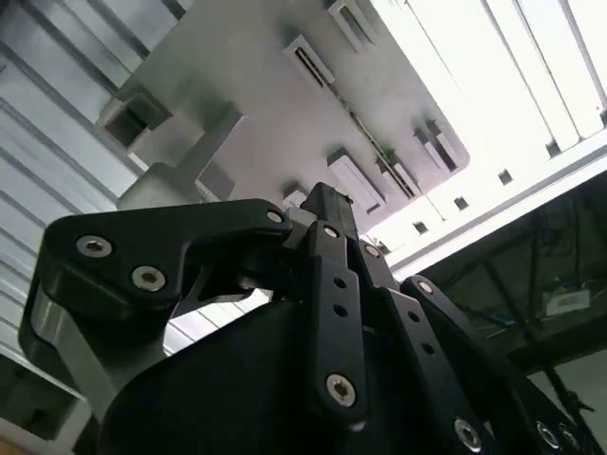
Prompt: Report the depth value at the point at (473, 105).
(A) 22.0 inches
(B) 11.0 inches
Response: (B)

Prompt: Need to know if the point at (313, 51) is further from the camera than the point at (450, 322).
(A) Yes
(B) No
Response: (A)

Prompt: Determine whether the point at (352, 222) or the point at (505, 166) is closer to the camera.
(A) the point at (352, 222)
(B) the point at (505, 166)
Response: (A)

